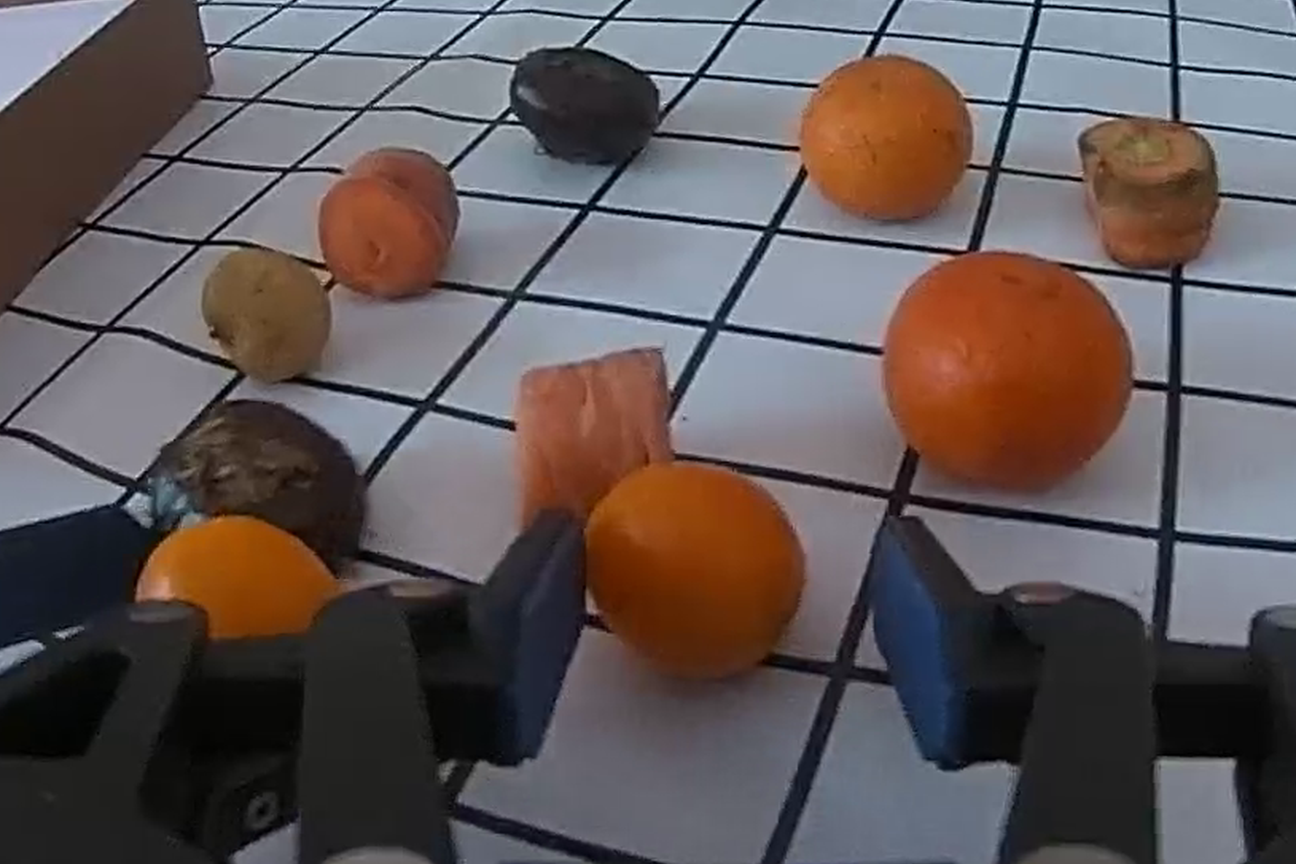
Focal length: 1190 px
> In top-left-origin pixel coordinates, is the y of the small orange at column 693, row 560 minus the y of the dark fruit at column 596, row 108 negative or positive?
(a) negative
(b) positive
b
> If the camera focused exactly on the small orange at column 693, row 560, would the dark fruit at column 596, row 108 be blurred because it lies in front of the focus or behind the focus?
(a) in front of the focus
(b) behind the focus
b
